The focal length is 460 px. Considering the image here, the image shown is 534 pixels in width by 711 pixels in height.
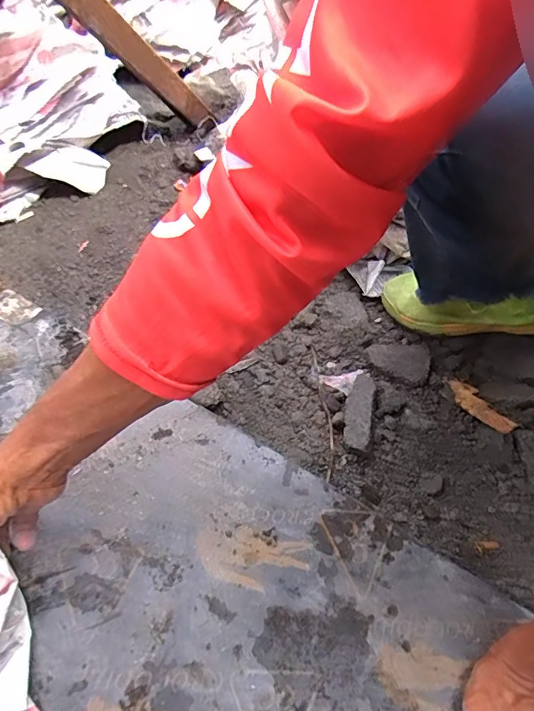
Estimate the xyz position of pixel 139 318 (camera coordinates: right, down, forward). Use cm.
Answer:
(-7.5, -2.1, 27.7)

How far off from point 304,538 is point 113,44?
764mm

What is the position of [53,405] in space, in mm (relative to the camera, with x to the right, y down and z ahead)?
(-146, 35, 319)

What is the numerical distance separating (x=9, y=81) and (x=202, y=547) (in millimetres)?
806

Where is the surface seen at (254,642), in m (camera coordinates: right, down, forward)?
(-0.011, 0.264, 0.418)

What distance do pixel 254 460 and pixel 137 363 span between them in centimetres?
26.3

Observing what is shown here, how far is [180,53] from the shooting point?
1.081 metres

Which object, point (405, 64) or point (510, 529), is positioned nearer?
point (405, 64)

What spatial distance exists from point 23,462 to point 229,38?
1.136 metres

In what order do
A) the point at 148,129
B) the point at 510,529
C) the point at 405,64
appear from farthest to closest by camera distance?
the point at 148,129
the point at 510,529
the point at 405,64

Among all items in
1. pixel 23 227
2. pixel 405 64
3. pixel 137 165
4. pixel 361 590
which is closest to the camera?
pixel 405 64

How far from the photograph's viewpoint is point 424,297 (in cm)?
62.7

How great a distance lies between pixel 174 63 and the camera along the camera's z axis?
1082 millimetres

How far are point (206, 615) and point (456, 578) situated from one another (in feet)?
0.834

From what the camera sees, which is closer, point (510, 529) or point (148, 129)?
point (510, 529)

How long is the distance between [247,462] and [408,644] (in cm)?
23.5

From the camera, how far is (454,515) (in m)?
0.532

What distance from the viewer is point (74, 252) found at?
2.429ft

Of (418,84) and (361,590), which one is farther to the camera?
(361,590)

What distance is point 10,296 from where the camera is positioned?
24.31 inches

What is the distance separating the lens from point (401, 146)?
0.211m

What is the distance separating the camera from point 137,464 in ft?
1.647

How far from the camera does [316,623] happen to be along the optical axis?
1.418ft
